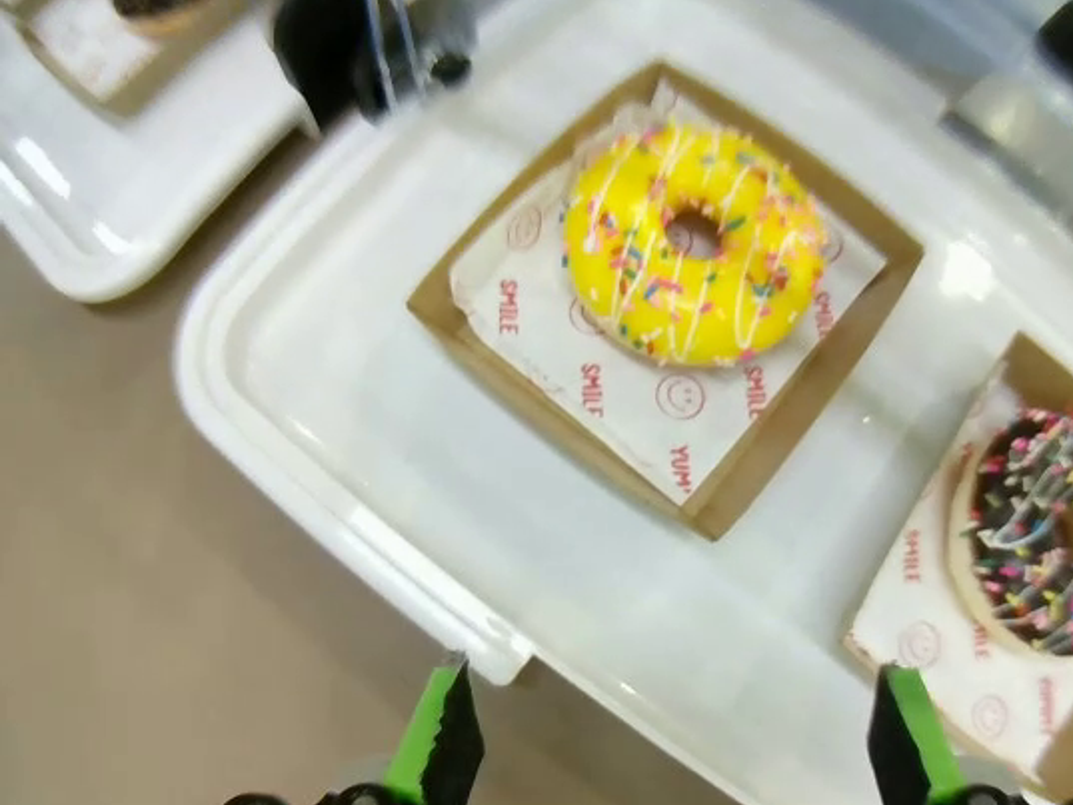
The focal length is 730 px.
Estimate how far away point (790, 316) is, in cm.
24.3
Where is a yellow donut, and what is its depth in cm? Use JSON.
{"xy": [686, 308], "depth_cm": 23.4}
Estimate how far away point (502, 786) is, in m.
0.238
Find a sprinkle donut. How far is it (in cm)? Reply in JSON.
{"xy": [1054, 546], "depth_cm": 23.0}
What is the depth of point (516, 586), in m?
0.241
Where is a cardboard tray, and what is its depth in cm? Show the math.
Location: (770, 438)
Edge pixels: (520, 176), (826, 405)
Size in pixels = √((826 − 520)² + (405 − 176)²) = 382 px
Physical size ≈ 13.5 cm
Distance = focal length × physical size / size in pixels = 730 × 13.5 / 382 = 25.8 cm
